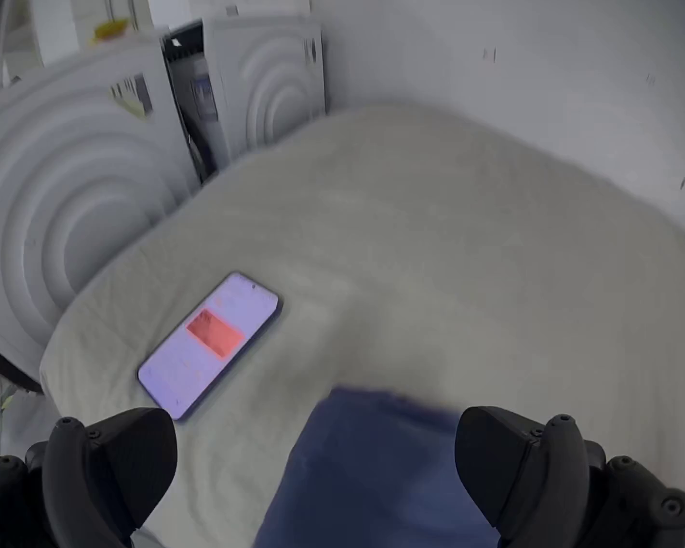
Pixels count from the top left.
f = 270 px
> Camera distance of the spot at pixel (286,50)? Answer in centimetres.
Maybe 62 centimetres.
> For this image, determine the depth of the spot at pixel (388,63). Answer in centimetres.
Around 84 centimetres.
> Give me the depth of the spot at pixel (184,303). Answer in centimetres.
Around 27 centimetres.
> What's the depth to the spot at pixel (89,395)? Answer in centimetres.
Approximately 18 centimetres.
